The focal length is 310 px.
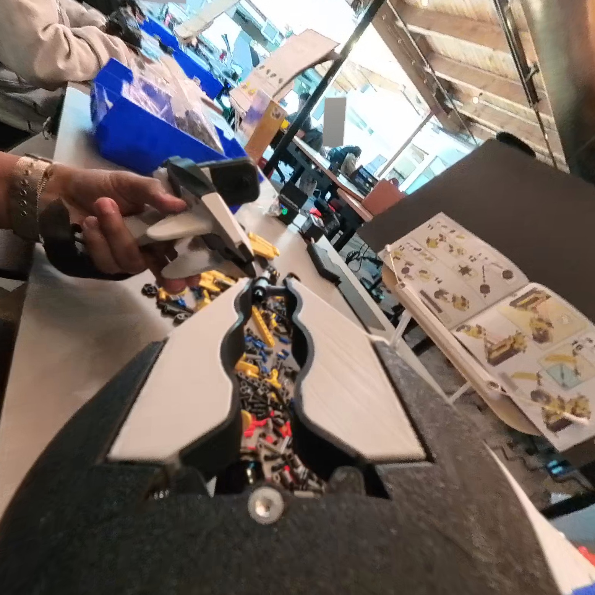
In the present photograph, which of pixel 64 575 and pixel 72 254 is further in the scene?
pixel 72 254

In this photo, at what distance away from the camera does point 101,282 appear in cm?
29.9

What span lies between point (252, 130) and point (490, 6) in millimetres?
5565

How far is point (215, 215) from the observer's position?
211mm

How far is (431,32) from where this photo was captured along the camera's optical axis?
5.379 metres

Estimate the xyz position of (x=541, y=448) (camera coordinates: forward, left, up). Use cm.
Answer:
(353.5, -262.6, -166.4)

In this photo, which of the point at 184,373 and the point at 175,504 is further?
the point at 184,373

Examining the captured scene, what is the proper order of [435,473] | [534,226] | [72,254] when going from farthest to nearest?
[534,226], [72,254], [435,473]

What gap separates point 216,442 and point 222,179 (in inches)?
11.81

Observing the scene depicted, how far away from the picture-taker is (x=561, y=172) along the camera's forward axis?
520 mm

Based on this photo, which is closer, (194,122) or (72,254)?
(72,254)

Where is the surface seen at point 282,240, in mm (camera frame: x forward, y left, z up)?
(762, 44, 137)

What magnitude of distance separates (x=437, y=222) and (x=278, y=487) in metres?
0.492

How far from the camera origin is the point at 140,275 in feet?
1.126

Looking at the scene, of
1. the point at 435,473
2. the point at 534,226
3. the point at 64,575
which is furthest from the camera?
the point at 534,226

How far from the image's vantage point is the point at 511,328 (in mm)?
437

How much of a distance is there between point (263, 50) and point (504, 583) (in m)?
6.229

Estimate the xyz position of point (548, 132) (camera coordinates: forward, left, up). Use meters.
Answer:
(5.228, -3.799, 2.512)

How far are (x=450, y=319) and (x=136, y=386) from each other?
1.570 ft

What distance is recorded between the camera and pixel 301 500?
0.171ft

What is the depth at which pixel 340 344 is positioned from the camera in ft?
0.313

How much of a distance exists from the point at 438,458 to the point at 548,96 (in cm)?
440.6

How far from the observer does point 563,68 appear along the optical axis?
3.088 m
